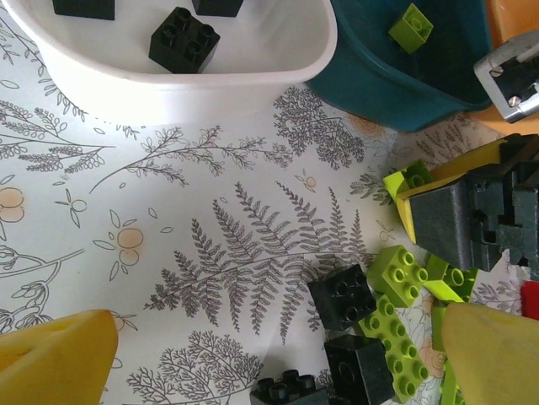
Could you tell me how far to the left or right the green brick at (396, 276) is from the fingers, in meters? Answer: right: 0.083m
Fingertips: closer than 0.49m to the white tray at (280, 42)? True or false? Answer: true
how far ahead of the gripper tips is the green brick at (396, 276) along its axis
Give it in meters. Answer: 0.110m
